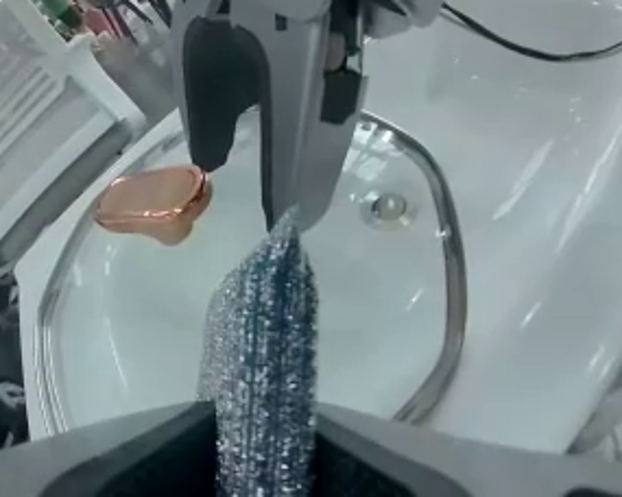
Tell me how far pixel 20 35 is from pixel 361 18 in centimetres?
68.6

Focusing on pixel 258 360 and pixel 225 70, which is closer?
pixel 258 360

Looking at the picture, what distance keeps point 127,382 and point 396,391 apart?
19.6 cm

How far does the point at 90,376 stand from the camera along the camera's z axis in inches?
7.22

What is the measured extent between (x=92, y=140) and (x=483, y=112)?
66.3cm

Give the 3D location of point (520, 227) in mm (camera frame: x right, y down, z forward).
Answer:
(182, -16, 269)

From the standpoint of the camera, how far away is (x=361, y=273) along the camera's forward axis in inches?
12.03

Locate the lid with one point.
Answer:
(129,332)

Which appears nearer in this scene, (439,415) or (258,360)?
(258,360)

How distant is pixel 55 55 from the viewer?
0.46 meters

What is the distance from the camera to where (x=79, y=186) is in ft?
1.85

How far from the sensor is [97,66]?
1.735 ft

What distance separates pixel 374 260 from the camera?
1.016 ft

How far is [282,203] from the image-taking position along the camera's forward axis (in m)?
0.13

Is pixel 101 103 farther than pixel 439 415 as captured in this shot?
Yes

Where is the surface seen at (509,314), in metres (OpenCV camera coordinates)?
(0.153, 0.051, 0.239)

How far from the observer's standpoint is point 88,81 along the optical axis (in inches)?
20.55

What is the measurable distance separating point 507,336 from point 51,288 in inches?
14.42
